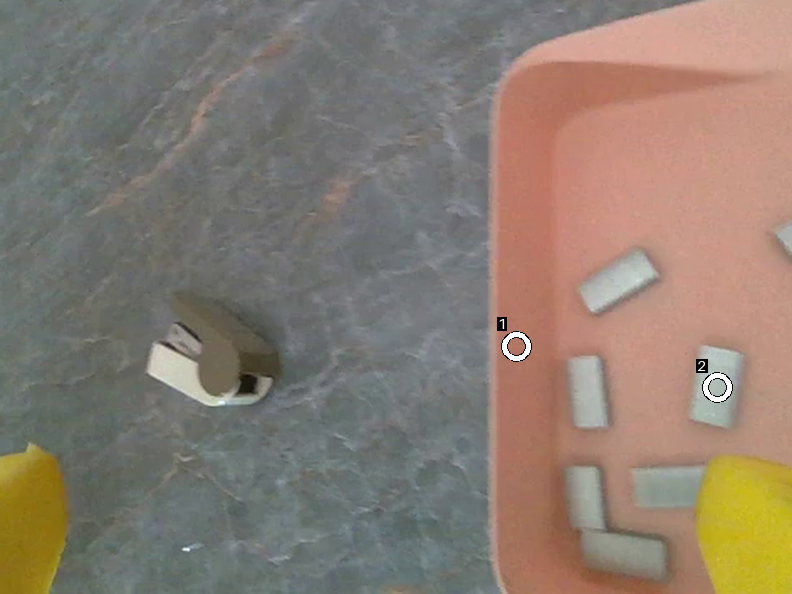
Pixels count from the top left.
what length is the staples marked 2 0.9 inches
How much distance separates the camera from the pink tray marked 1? 8.3 inches
